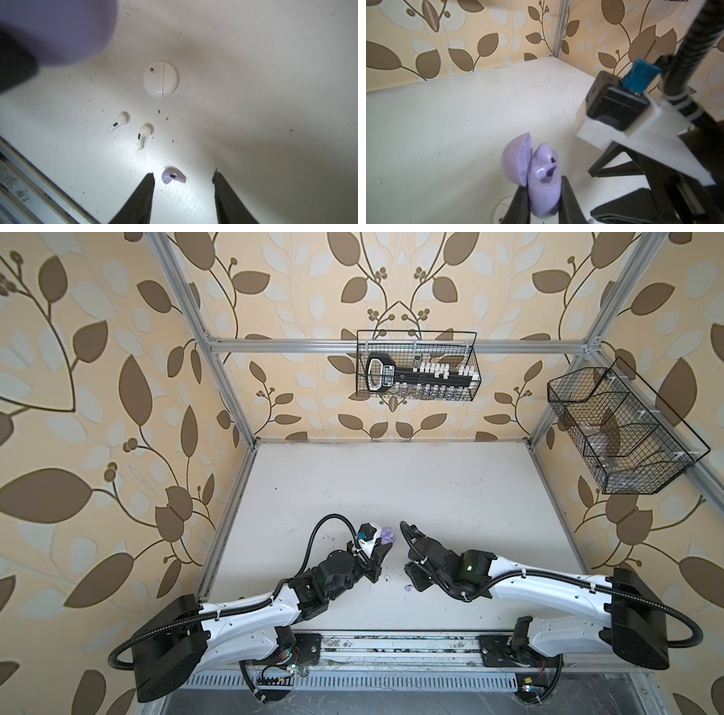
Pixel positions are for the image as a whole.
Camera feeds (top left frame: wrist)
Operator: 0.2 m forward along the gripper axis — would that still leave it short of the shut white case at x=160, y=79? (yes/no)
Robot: No.
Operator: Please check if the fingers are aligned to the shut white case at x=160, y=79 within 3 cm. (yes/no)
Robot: No.
